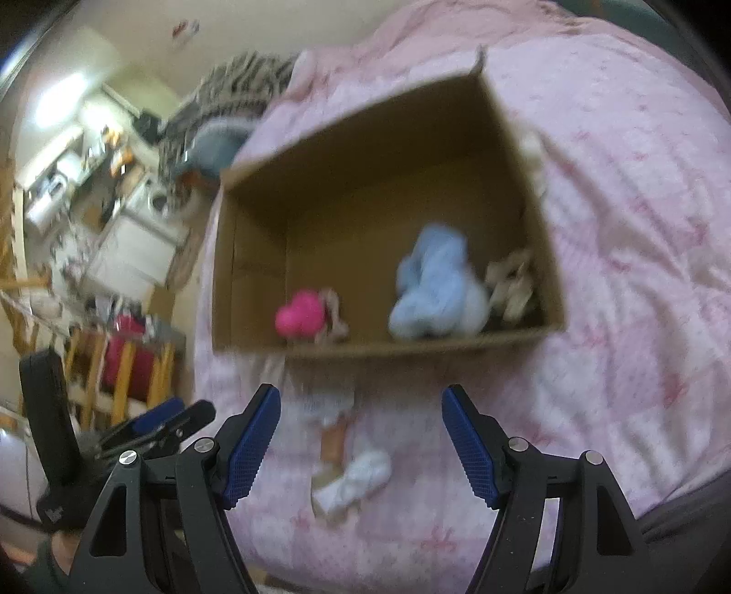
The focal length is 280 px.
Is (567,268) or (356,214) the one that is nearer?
(567,268)

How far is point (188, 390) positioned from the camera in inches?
51.72

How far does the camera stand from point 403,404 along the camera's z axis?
0.221 m

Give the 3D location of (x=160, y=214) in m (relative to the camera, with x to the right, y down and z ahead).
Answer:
(-2.061, -1.045, 2.177)

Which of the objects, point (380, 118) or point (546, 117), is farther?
point (546, 117)

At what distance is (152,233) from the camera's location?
211.0 cm

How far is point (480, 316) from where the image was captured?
0.183m

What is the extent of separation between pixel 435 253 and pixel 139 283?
2.675 meters

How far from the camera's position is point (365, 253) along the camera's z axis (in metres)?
0.281

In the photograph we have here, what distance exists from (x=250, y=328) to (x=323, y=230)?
13.9 cm

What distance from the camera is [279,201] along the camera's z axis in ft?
1.002

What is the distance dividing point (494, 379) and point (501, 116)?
0.180 meters

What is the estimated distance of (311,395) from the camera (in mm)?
251

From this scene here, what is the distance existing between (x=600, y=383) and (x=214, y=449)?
22.4 cm

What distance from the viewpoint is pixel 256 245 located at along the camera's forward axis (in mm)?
303

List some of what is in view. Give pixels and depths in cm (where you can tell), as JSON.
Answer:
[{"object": "small white cloth", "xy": [353, 480], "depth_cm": 18.3}, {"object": "light blue fluffy cloth", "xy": [432, 286], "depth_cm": 18.3}, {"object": "cream cloth", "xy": [531, 150], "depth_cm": 22.6}, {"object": "wooden rack", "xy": [119, 361]}, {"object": "open cardboard box", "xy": [410, 348], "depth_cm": 14.9}, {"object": "frilly cloth", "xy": [300, 315], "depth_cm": 26.7}]

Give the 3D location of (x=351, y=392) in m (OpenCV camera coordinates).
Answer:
(-0.010, 0.064, 0.235)

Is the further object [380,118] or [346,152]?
[346,152]
